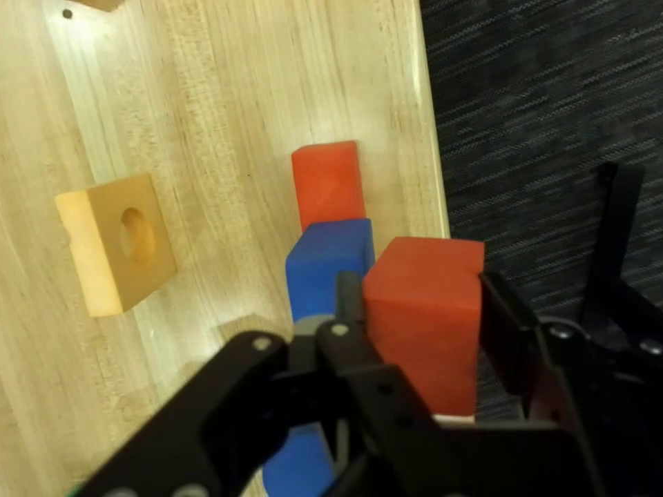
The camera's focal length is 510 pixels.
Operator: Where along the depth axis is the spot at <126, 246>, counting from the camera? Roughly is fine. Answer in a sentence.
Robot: I'd estimate 32 cm.
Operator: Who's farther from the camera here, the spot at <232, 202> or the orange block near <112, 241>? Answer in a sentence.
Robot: The spot at <232, 202> is further away.
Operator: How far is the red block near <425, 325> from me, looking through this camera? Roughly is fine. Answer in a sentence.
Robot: The depth is 16 cm.
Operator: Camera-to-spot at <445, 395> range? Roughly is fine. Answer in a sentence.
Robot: I'd estimate 16 cm.
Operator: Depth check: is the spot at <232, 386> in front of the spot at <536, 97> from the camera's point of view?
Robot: Yes
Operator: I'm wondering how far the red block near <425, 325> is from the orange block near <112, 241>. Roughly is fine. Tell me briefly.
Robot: Roughly 21 cm.
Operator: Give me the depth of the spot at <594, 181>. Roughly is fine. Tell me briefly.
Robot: Roughly 125 cm from the viewpoint.
